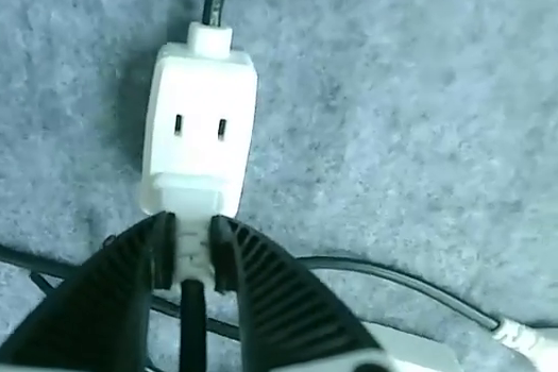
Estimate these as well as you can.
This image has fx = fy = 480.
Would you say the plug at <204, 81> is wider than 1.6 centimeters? Yes.
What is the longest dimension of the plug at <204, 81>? Approximately 4.8 centimeters.
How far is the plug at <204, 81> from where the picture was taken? Approximately 12.2 centimeters.
